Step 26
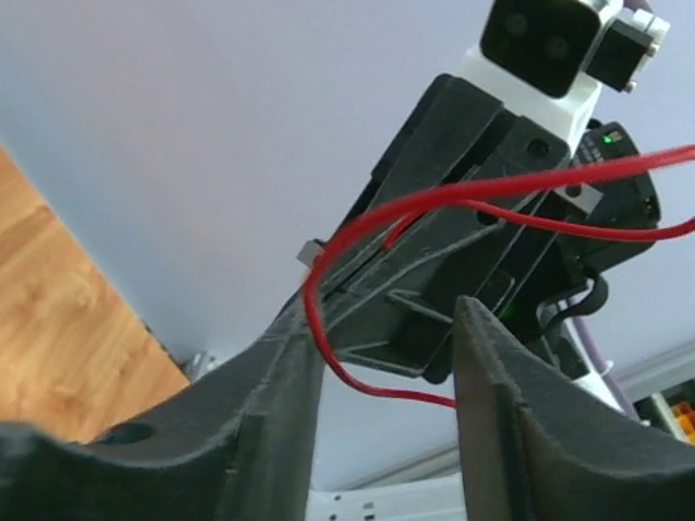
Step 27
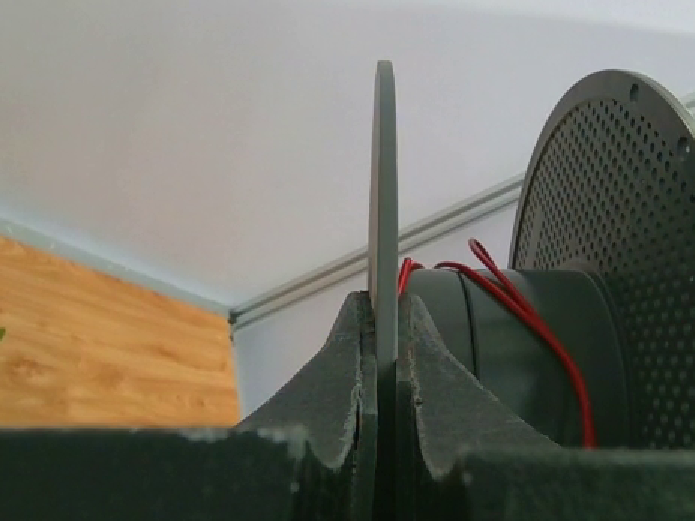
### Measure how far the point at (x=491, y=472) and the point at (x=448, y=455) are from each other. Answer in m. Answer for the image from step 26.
0.851

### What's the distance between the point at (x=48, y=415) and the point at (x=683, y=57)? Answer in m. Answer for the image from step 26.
0.707

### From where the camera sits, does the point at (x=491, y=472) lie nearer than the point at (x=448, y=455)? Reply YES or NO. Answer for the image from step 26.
YES

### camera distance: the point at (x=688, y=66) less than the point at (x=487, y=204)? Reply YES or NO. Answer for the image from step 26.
NO

